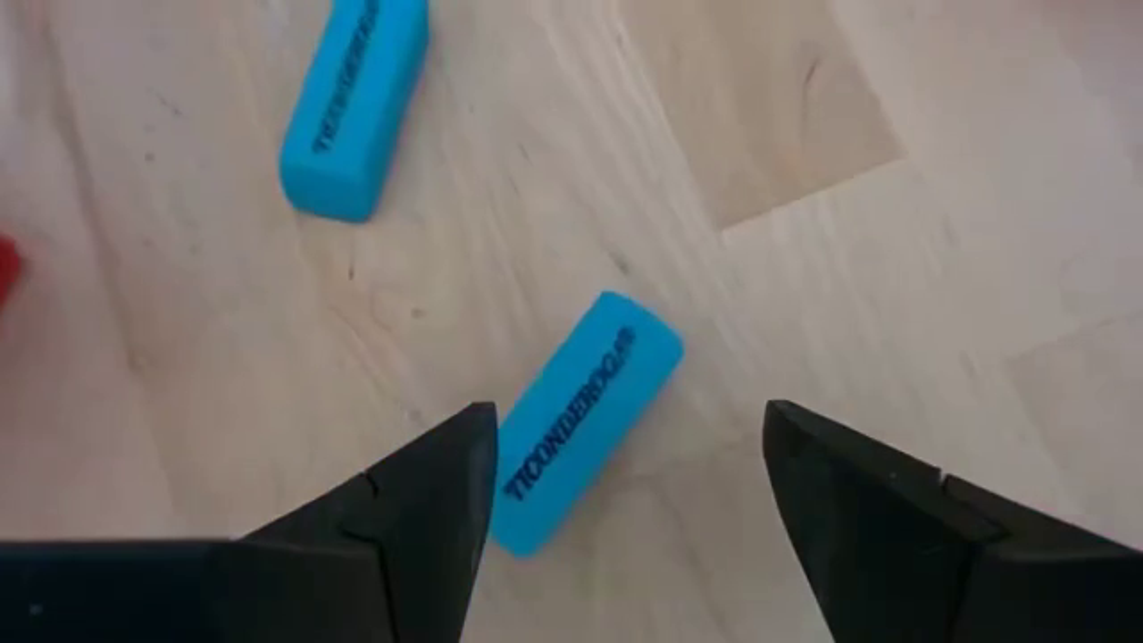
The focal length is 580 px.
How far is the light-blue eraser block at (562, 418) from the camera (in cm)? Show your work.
Physical size ≈ 2.3 cm
Endpoints: (525, 391), (610, 454)
Size in pixels = √((610 - 525)² + (454 - 391)²) = 106 px
Depth = focal length · physical size / size in pixels = 580 · 2.3 / 106 = 12.6 cm
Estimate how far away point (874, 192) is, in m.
0.140
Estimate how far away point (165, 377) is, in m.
0.143
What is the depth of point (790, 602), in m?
0.127
